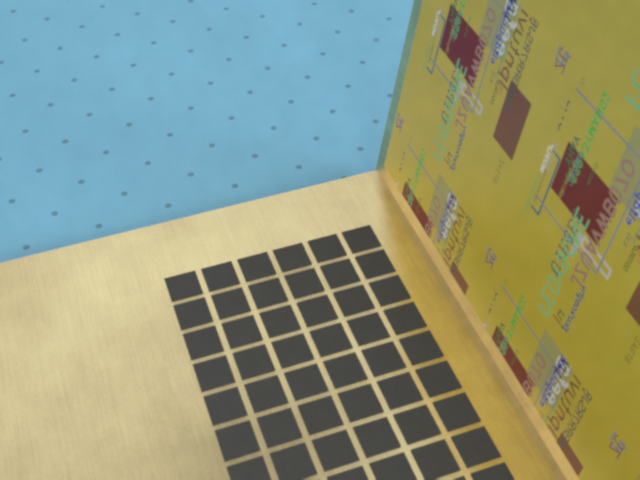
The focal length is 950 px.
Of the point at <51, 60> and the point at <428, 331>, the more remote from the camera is the point at <51, 60>.
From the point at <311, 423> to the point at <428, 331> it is 75 mm.
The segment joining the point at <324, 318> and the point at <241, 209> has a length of 89 mm.
